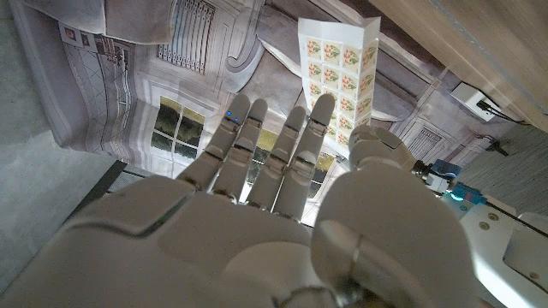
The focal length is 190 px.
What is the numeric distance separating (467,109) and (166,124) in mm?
1095

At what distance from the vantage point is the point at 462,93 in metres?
0.63

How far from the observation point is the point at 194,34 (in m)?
0.54

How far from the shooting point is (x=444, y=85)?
2.108ft

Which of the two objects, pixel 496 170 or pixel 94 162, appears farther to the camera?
pixel 496 170

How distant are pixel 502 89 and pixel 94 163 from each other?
187.4cm

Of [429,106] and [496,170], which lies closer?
[429,106]

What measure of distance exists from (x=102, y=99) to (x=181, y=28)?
1.347ft

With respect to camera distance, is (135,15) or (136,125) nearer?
(135,15)

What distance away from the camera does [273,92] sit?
0.64 meters

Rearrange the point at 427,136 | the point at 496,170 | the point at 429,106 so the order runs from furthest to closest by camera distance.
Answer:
the point at 496,170, the point at 427,136, the point at 429,106

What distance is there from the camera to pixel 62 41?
0.54 metres

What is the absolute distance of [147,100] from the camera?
2.190 ft

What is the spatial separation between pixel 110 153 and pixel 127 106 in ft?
0.76

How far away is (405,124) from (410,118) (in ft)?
0.07

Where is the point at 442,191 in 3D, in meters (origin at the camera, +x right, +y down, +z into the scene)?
(0.185, 0.031, 0.212)

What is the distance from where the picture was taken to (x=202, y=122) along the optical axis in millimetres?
680

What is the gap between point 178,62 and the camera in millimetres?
587

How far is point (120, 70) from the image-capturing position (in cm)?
61.4

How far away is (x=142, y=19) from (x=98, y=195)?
4.155 ft

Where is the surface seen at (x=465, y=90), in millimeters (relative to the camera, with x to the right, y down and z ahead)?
(613, -213, 621)

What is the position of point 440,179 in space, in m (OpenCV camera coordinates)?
(0.180, 0.019, 0.211)

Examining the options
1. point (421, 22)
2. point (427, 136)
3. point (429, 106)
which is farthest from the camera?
point (427, 136)
